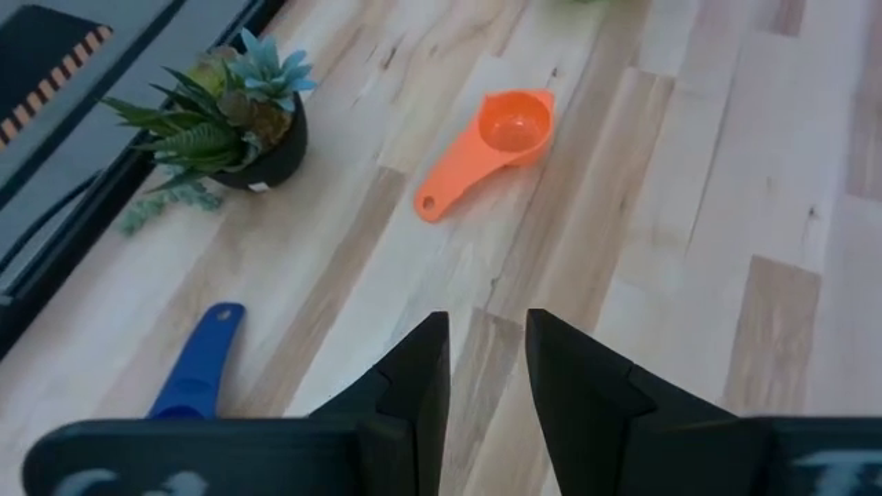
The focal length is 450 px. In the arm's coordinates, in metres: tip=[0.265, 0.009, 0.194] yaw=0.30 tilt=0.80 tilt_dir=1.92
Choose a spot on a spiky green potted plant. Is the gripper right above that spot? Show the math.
Spiky green potted plant: pixel (228, 131)
Spot straight below the gripper: (479, 416)
Error right in the picture ≈ -0.165 m
Error up in the picture ≈ 0.176 m
Picture right, in the arm's axes = (cos(yaw), sin(yaw)) = (cos(0.30), sin(0.30)) = (0.955, 0.296)
Picture up, in the arm's axes = (-sin(yaw), cos(yaw)) = (-0.296, 0.955)
Move = error right × picture right + error up × picture up = -0.165 × (0.955, 0.296) + 0.176 × (-0.296, 0.955) = (-0.210, 0.119) m
New position = tip + move = (0.265, 0.009) + (-0.210, 0.119) = (0.055, 0.128) m
Length of the move = √((-0.210)² + 0.119²) = 0.241 m
Lined up (within 0.02 m)? 0.241 ≥ 0.02, so no
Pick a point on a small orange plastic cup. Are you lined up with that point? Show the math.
Small orange plastic cup: pixel (503, 139)
Spot straight below the gripper: (479, 416)
Error right in the picture ≈ 0.028 m
Error up in the picture ≈ 0.218 m
Picture right, in the arm's axes = (cos(yaw), sin(yaw)) = (cos(0.30), sin(0.30)) = (0.955, 0.296)
Picture up, in the arm's axes = (-sin(yaw), cos(yaw)) = (-0.296, 0.955)
Move = error right × picture right + error up × picture up = 0.028 × (0.955, 0.296) + 0.218 × (-0.296, 0.955) = (-0.038, 0.216) m
New position = tip + move = (0.265, 0.009) + (-0.038, 0.216) = (0.227, 0.225) m
Length of the move = √((-0.038)² + 0.216²) = 0.219 m
Lined up (within 0.02 m)? 0.219 ≥ 0.02, so no
